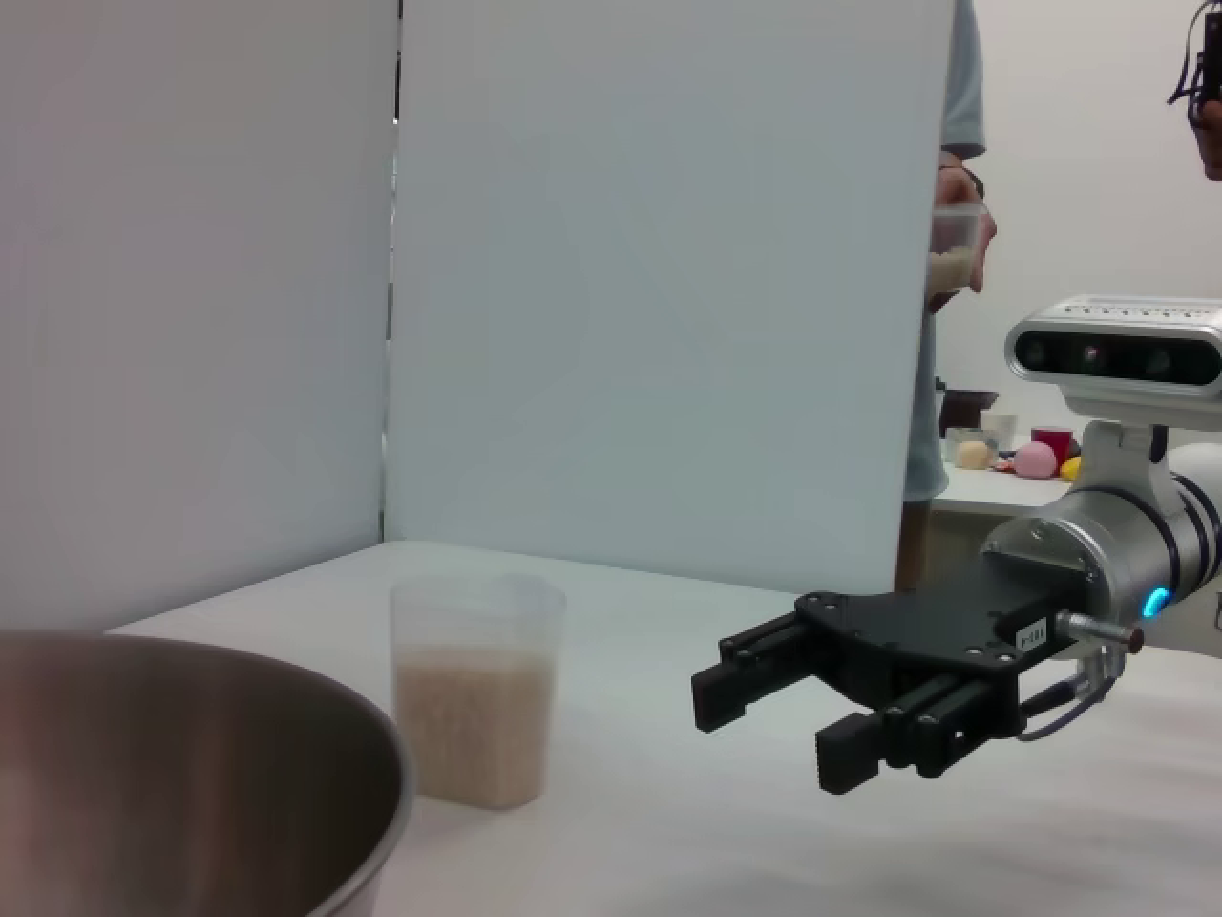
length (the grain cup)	9 cm
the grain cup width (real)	6 cm
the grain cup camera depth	42 cm
